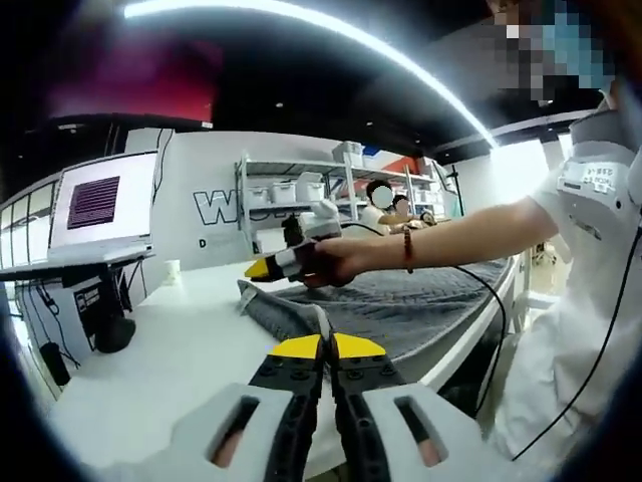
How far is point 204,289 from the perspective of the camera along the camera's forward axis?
0.50 m

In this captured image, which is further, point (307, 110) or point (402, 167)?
point (402, 167)

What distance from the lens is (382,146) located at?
4122mm

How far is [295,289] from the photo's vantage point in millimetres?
431

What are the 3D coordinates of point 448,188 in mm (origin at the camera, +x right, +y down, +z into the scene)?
(1339, -563, 1955)

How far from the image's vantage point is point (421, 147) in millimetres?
4308

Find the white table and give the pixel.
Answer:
[150, 372]

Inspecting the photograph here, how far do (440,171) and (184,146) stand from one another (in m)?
3.28

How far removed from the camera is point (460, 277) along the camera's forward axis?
330 millimetres

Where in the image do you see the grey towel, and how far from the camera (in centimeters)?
[401,306], 24.4 centimeters

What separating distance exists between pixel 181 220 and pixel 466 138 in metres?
5.97

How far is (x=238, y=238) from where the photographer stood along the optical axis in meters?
2.14

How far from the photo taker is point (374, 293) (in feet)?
1.11

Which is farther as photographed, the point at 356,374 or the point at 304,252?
the point at 304,252

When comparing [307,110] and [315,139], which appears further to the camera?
[315,139]

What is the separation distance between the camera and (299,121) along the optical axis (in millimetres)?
2964

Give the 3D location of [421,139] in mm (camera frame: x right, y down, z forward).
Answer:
(2141, -2233, 3938)

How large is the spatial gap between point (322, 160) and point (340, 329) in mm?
3624

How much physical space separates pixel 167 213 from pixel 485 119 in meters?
5.83
